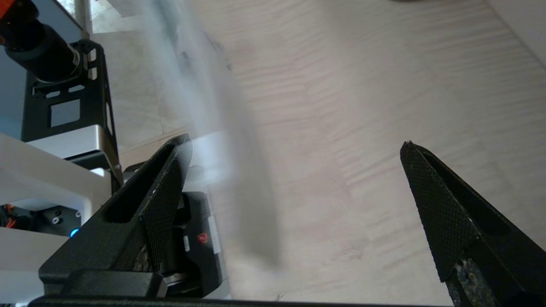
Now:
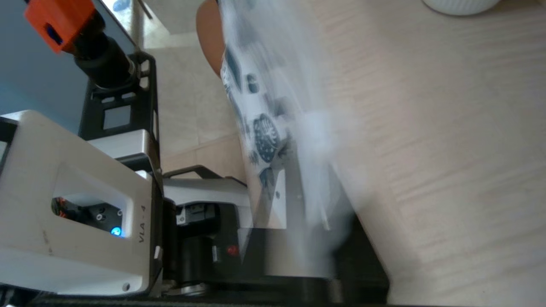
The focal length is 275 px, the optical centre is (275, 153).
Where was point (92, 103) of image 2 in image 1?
[35, 99]
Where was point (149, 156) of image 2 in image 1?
[106, 152]
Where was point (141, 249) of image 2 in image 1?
hidden
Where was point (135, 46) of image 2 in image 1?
[82, 31]
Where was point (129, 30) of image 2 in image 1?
[73, 12]
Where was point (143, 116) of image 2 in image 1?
[95, 110]
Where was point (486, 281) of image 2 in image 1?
[424, 251]
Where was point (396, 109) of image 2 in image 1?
[345, 95]
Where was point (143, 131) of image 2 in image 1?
[96, 127]
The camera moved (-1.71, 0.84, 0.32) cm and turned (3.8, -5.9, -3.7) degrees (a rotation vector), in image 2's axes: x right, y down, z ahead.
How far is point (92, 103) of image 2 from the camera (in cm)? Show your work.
Same point in image 1: (35, 99)
Lens distortion: small
With the camera's turn undone = (35, 99) rotated by (-3.8, 5.9, 3.7) degrees = (86, 108)
Disparity in x = 86 - 92 = -6 px, too small to triangulate
Depth ≈ 58.3 cm
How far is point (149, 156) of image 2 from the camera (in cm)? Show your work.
Same point in image 1: (106, 152)
Lens distortion: small
With the camera's turn undone = (106, 152) rotated by (-3.8, 5.9, 3.7) degrees = (143, 160)
Disparity in x = 143 - 149 = -6 px, too small to triangulate
Depth ≈ 51.0 cm
